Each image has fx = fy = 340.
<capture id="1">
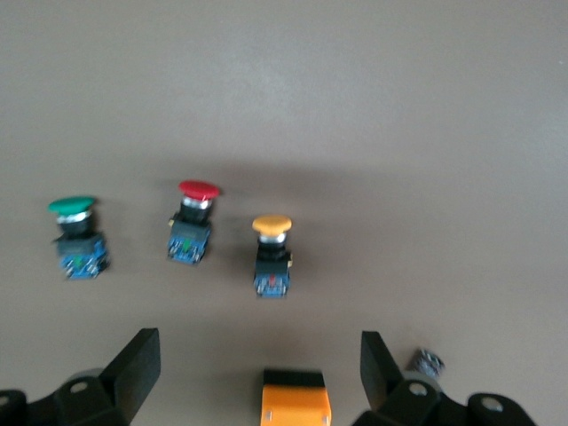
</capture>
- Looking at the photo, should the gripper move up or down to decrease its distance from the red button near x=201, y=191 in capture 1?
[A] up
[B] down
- [A] up
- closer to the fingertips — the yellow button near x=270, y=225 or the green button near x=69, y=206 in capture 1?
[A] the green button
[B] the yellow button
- [B] the yellow button
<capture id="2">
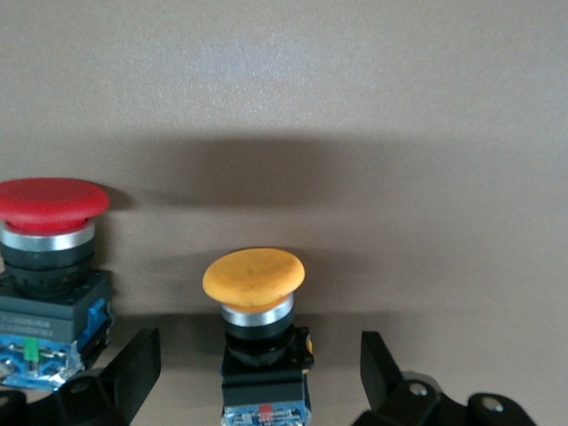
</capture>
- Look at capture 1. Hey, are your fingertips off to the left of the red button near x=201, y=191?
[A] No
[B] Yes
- [A] No
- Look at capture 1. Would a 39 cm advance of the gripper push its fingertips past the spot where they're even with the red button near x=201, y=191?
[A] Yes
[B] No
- [A] Yes
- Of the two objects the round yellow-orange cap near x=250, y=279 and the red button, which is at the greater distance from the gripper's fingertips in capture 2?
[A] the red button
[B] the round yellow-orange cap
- [A] the red button
